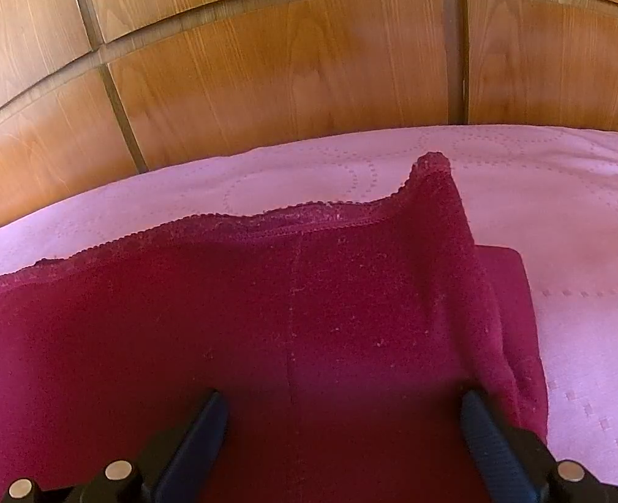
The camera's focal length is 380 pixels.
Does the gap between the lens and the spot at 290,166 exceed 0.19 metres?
yes
